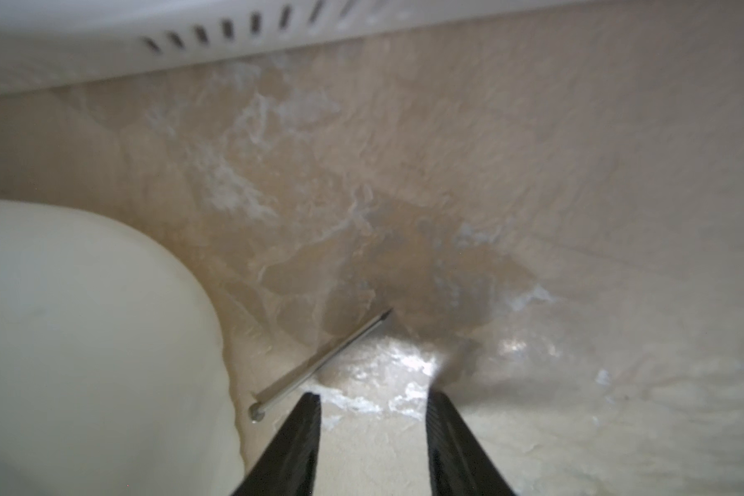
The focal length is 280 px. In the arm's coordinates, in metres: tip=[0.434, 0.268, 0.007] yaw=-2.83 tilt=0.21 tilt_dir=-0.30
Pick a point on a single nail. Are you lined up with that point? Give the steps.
Single nail: at (320, 362)
Spot straight below the gripper: (377, 392)
Gap right in the picture: about -0.021 m
Gap up in the picture: about 0.009 m
Picture right, in the arm's axes = (cos(yaw), sin(yaw)) = (cos(-2.83), sin(-2.83)) = (-0.952, -0.307)
Picture up, in the arm's axes = (-sin(yaw), cos(yaw)) = (0.307, -0.952)
Move = gap right * picture right + gap up * picture up = -0.021 * (-0.952, -0.307) + 0.009 * (0.307, -0.952) = (0.023, -0.002) m
Target = tip + move = (0.434, 0.268) + (0.023, -0.002) = (0.457, 0.266) m
Distance to move = sqrt(0.023^2 + (-0.002)^2) = 0.023 m
Lined up (within 0.02 m)? 0.023 >= 0.02, so no
